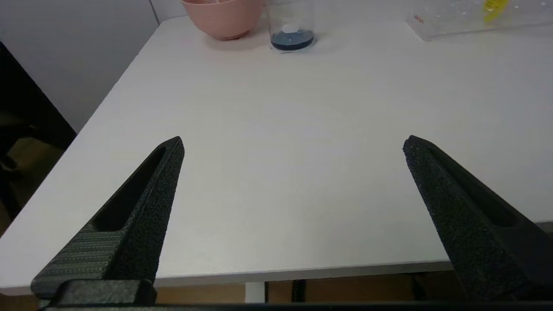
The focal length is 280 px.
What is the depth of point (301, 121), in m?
0.32
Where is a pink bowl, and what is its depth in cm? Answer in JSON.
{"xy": [227, 18], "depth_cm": 46.1}
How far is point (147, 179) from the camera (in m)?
0.09
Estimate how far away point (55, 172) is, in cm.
31.0
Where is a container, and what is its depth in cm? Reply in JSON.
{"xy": [290, 14], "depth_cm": 43.4}
